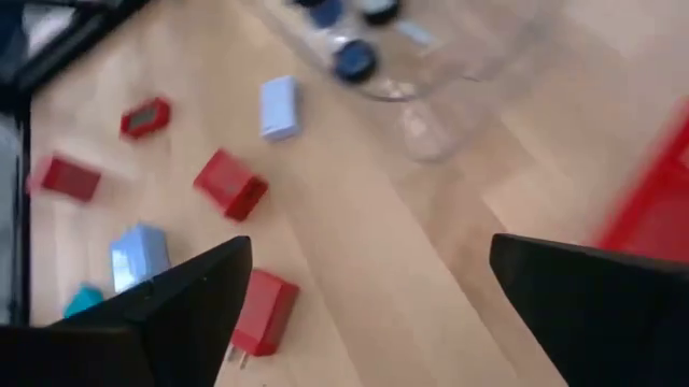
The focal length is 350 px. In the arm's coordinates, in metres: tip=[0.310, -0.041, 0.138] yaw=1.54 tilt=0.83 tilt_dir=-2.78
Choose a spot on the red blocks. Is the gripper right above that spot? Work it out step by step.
Red blocks: pixel (231, 183)
Spot straight below the gripper: (444, 296)
Offset right in the picture ~ -0.168 m
Offset up in the picture ~ 0.101 m
Picture right, in the arm's axes = (cos(yaw), sin(yaw)) = (cos(1.54), sin(1.54)) = (0.031, 1.000)
Picture up, in the arm's axes = (-sin(yaw), cos(yaw)) = (-1.000, 0.031)
Move = offset right * picture right + offset up * picture up = -0.168 * (0.031, 1.000) + 0.101 * (-1.000, 0.031) = (-0.106, -0.165) m
Target = tip + move = (0.310, -0.041) + (-0.106, -0.165) = (0.204, -0.206) m
Length of the move = sqrt((-0.106)**2 + (-0.165)**2) = 0.196 m
Lined up (within 0.02 m)? 0.196 >= 0.02, so no
